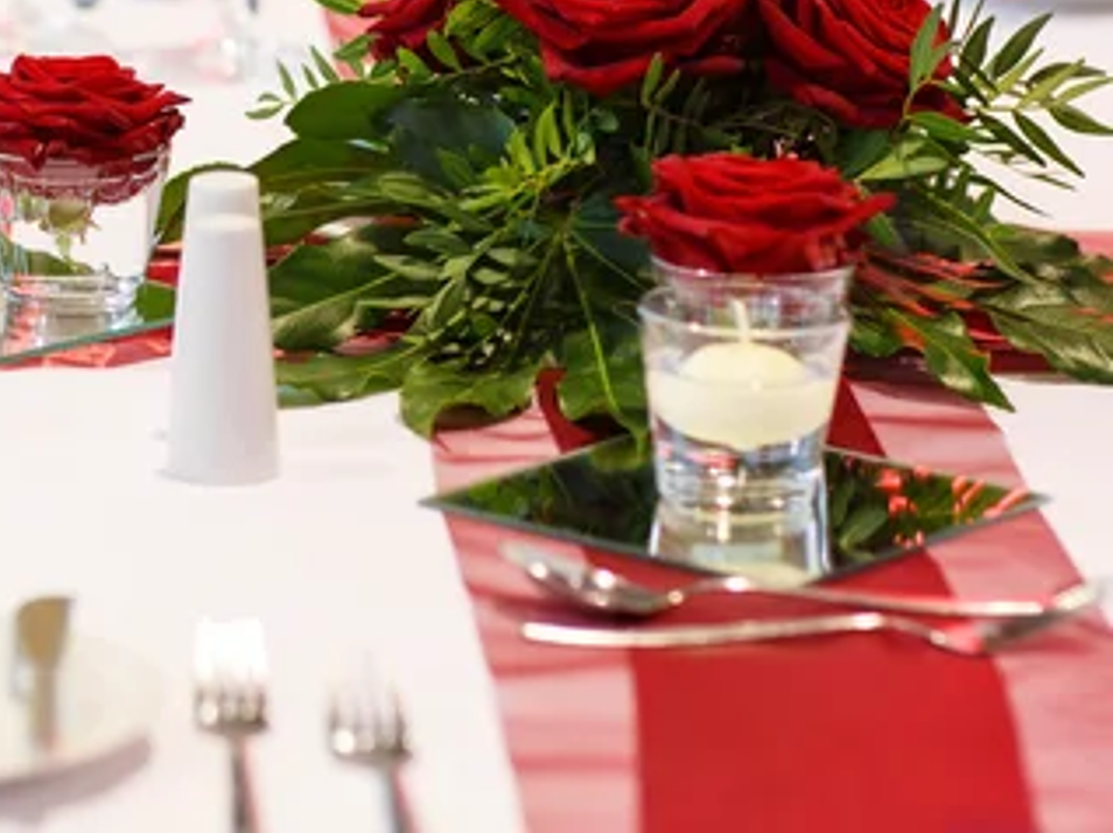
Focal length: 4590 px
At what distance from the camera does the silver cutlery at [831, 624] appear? About 147 cm.
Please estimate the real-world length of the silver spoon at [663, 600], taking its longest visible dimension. About 18 cm.
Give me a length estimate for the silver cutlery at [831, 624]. About 18 cm.
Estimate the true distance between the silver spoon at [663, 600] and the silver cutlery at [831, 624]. About 5 cm.
